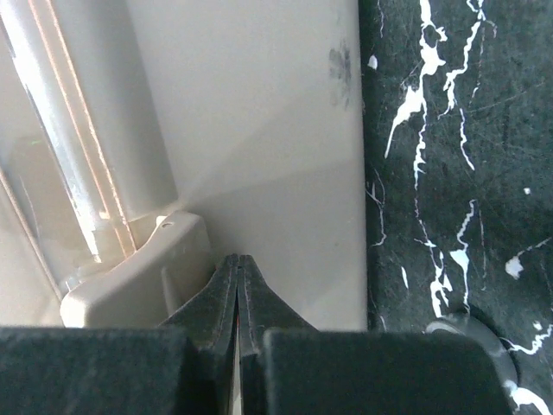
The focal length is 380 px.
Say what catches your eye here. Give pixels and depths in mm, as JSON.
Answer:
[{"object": "latch", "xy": [135, 281], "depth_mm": 101}, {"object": "beige wall", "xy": [264, 130], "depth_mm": 139}]

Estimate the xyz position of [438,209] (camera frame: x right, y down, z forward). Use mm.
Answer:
(60, 1, 145)

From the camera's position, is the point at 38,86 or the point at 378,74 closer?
the point at 38,86

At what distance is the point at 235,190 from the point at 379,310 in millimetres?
117

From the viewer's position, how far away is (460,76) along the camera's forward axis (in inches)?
4.71

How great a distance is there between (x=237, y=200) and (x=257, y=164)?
0.016 metres

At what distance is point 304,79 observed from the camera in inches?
5.55

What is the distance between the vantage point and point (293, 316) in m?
0.085

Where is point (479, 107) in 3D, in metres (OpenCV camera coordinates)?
(0.060, -0.029, 0.116)

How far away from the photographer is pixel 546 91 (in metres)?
0.098

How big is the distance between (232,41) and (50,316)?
13.3cm

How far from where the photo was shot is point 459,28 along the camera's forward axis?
11.5cm

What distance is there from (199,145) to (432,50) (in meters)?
0.083

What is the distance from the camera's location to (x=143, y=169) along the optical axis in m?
0.120

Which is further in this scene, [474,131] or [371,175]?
[371,175]

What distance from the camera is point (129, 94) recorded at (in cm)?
11.0

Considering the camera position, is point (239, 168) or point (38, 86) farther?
point (239, 168)

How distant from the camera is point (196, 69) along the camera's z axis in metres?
0.119
